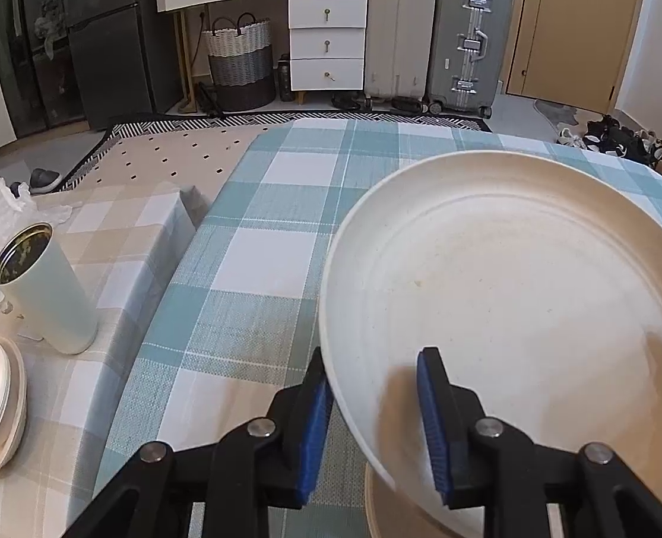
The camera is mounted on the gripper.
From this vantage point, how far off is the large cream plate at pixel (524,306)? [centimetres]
About 16 centimetres from the camera.

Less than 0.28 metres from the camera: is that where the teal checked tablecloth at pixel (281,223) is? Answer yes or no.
No

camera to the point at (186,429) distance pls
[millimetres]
Somewhere near 240 millimetres.

